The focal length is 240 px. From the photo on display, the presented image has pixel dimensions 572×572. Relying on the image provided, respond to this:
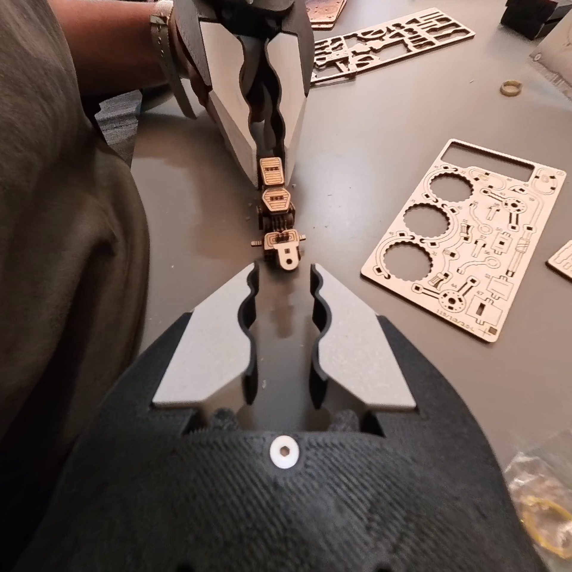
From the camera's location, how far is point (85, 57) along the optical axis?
0.26m

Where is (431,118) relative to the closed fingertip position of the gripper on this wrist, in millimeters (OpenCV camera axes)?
(145, -153, 87)

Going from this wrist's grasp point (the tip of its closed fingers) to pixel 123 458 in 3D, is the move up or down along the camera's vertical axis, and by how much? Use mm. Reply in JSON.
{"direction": "down", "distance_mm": 52}

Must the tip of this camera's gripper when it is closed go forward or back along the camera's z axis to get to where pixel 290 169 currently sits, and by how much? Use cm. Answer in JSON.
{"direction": "forward", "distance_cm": 2.5}

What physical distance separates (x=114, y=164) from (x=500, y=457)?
15.05 inches

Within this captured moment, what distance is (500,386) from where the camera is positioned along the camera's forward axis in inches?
5.41

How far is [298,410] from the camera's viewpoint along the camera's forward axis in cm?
14.5

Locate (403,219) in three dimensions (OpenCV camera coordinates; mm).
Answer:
(93, -52, 190)

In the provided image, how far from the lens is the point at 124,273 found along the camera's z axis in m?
0.19

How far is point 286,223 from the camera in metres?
0.17

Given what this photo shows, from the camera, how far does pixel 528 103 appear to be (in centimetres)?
23.2

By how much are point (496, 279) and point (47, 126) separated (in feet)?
1.05

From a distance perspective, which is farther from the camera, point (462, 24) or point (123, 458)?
point (462, 24)

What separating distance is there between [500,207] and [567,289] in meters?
0.07

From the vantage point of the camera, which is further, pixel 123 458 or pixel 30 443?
pixel 30 443

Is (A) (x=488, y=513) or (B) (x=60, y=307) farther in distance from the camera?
(B) (x=60, y=307)

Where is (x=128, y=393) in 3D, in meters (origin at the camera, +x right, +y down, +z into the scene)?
(-0.043, 0.029, 0.065)

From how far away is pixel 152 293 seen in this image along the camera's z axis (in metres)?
0.19

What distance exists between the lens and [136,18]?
0.784 feet

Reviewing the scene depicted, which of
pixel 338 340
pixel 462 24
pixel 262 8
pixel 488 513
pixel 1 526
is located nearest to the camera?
pixel 488 513

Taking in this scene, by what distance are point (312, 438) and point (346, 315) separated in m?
0.05

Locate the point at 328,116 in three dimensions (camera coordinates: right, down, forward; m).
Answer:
(0.046, -0.184, 0.260)

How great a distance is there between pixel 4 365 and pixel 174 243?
0.430 feet

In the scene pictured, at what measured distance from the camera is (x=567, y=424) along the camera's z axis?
12.7 cm

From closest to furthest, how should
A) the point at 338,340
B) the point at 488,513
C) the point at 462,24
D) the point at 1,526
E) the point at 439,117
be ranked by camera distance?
the point at 488,513, the point at 338,340, the point at 1,526, the point at 439,117, the point at 462,24

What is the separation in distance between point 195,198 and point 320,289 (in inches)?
7.14

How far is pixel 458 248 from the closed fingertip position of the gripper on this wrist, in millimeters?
128
